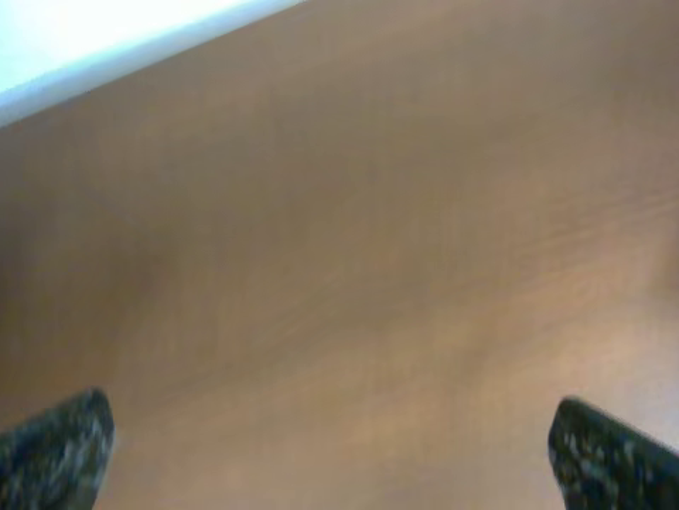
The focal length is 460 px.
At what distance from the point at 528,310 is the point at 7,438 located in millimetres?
356

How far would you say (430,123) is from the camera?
0.430 m

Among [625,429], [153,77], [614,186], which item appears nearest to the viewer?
[625,429]

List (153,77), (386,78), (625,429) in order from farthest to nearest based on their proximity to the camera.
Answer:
(153,77) → (386,78) → (625,429)

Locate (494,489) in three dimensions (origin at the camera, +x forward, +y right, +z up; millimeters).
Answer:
(330, 112, -170)

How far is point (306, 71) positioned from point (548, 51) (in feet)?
0.774

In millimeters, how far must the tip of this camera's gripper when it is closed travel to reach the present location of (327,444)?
293

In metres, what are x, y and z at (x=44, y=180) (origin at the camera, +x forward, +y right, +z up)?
(0.510, -0.329, 0.083)

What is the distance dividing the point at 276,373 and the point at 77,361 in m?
0.201

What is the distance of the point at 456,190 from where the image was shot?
406mm

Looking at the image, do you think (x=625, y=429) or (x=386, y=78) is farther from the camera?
(x=386, y=78)

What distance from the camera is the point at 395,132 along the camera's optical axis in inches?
17.15

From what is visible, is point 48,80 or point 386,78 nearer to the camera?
point 386,78

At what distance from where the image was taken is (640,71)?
40.3cm

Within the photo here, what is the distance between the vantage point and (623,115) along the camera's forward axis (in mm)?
394

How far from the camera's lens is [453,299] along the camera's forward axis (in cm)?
37.7

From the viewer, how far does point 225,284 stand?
0.425 meters

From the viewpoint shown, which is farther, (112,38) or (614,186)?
(112,38)

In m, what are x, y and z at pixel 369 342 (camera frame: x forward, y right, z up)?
(0.381, 0.025, -0.072)

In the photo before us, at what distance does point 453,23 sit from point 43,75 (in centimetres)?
48.9

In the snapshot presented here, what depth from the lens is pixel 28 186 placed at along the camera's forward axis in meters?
0.512

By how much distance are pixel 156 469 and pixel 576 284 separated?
37.9 centimetres

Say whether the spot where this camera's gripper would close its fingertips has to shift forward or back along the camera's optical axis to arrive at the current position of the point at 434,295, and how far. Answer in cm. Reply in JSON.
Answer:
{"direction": "forward", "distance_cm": 28.7}

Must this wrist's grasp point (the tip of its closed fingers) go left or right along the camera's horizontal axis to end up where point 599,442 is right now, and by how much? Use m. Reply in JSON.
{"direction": "right", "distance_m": 0.047}

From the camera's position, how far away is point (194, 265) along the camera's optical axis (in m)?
0.438

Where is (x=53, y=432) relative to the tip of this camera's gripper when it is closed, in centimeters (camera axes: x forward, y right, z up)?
(-2.2, -4.5, 0.5)

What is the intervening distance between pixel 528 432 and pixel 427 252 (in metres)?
0.158
